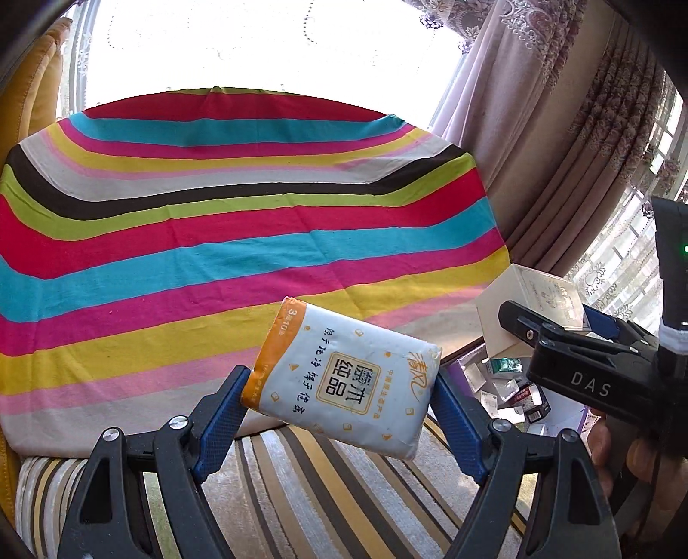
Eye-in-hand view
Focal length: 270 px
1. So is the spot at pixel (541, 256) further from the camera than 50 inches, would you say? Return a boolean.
False
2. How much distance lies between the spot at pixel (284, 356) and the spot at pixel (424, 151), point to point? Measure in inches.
Somewhere around 23.6 inches.
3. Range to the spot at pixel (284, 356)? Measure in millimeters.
The depth is 101 millimeters.
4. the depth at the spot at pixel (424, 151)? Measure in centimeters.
About 52.6 centimeters from the camera.
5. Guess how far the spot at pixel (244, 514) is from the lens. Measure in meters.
Approximately 0.103 meters.
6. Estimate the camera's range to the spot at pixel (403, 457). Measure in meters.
Its depth is about 0.087 meters.
